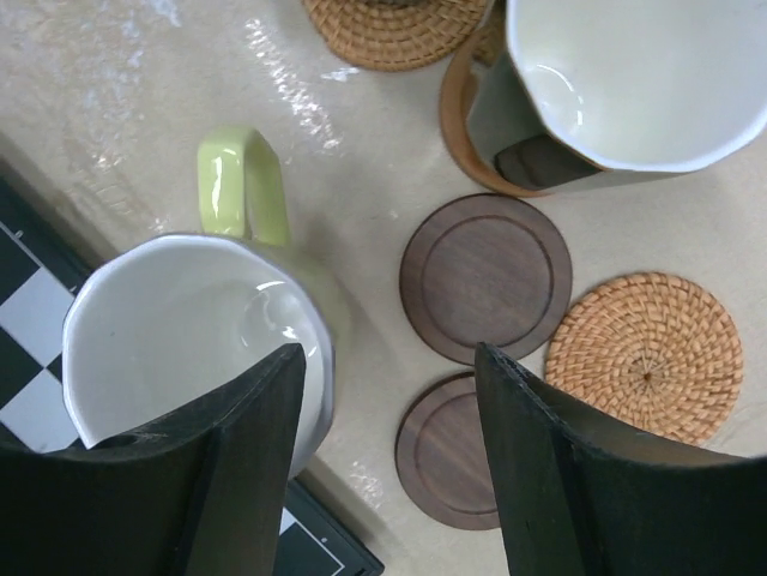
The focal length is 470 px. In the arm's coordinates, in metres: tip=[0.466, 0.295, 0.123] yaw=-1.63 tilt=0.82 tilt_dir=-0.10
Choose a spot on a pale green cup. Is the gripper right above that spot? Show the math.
Pale green cup: at (180, 330)
Spot straight below the gripper: (383, 317)
Offset right in the picture ≈ -0.077 m
Offset up in the picture ≈ 0.003 m
Picture right, in the arm's axes = (cos(yaw), sin(yaw)) = (cos(-1.63), sin(-1.63)) = (-0.059, -0.998)
Picture up, in the arm's axes = (-sin(yaw), cos(yaw)) = (0.998, -0.059)
Move = offset right × picture right + offset up × picture up = -0.077 × (-0.059, -0.998) + 0.003 × (0.998, -0.059) = (0.008, 0.077) m
Goal = tip + move = (0.466, 0.295) + (0.008, 0.077) = (0.474, 0.372) m
Distance to move = √(0.008² + 0.077²) = 0.077 m
Lined up (within 0.02 m)? 0.077 ≥ 0.02, so no
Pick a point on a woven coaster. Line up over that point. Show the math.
Woven coaster: at (647, 354)
Spot straight below the gripper: (383, 317)
Offset right in the picture ≈ 0.142 m
Offset up in the picture ≈ -0.020 m
Picture right, in the arm's axes = (cos(yaw), sin(yaw)) = (cos(-1.63), sin(-1.63)) = (-0.059, -0.998)
Picture up, in the arm's axes = (-sin(yaw), cos(yaw)) = (0.998, -0.059)
Move = offset right × picture right + offset up × picture up = 0.142 × (-0.059, -0.998) + (-0.020) × (0.998, -0.059) = (-0.028, -0.141) m
Goal = tip + move = (0.466, 0.295) + (-0.028, -0.141) = (0.438, 0.154) m
Distance to move = √((-0.028)² + (-0.141)²) = 0.144 m
Lined up before moving (within 0.02 m)? 0.144 ≥ 0.02, so no
